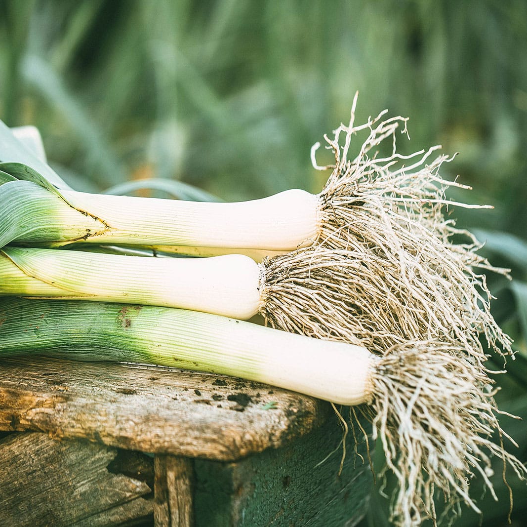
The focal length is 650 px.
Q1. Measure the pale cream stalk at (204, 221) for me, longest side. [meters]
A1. 0.161

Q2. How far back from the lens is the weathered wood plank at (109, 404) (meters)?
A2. 0.359

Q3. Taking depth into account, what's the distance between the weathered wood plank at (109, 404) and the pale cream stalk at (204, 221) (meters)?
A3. 0.127

